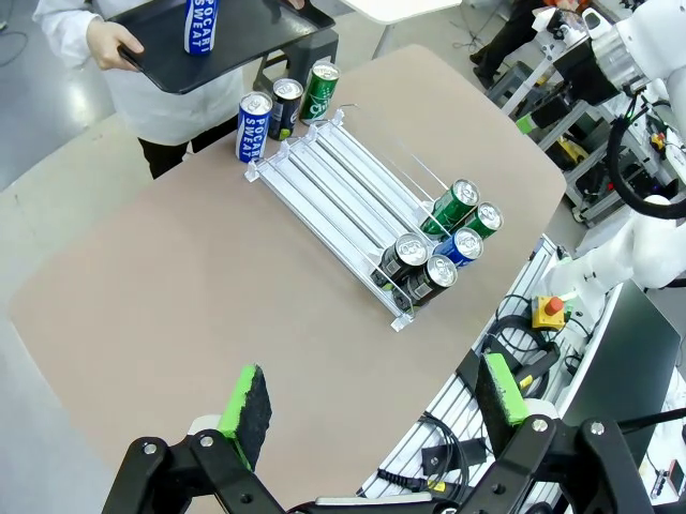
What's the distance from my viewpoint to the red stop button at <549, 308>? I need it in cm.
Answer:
83.3 cm.
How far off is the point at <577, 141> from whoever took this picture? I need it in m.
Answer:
2.174 m.
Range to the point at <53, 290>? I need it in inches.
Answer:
19.4 in.
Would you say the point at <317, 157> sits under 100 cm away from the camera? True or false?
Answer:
True.
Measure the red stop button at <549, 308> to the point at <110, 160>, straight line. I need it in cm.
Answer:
178.7 cm.
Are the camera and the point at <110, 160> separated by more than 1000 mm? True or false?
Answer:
True.
